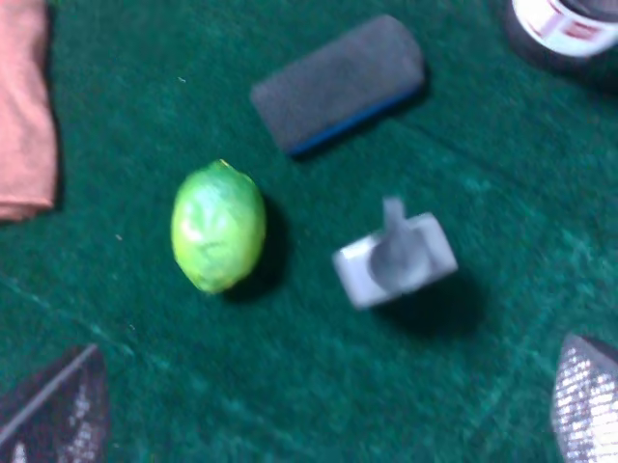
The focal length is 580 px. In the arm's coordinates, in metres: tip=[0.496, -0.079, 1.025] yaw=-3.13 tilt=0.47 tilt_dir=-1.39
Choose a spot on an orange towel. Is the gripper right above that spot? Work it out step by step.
Orange towel: pixel (29, 153)
Where the gripper would land: (348, 304)
Gap right in the image ≈ -0.234 m
Gap up in the image ≈ 0.114 m
Image right, in the arm's axes = (cos(yaw), sin(yaw)) = (cos(-3.13), sin(-3.13)) = (-1.000, -0.012)
Image up, in the arm's axes = (-sin(yaw), cos(yaw)) = (0.012, -1.000)
Move = gap right × image right + gap up × image up = -0.234 × (-1.000, -0.012) + 0.114 × (0.012, -1.000) = (0.235, -0.111) m
Target = tip + move = (0.496, -0.079) + (0.235, -0.111) = (0.731, -0.190) m
Distance to move = √(0.235² + (-0.111)²) = 0.260 m
Lined up (within 0.02 m)? 0.260 ≥ 0.02, so no
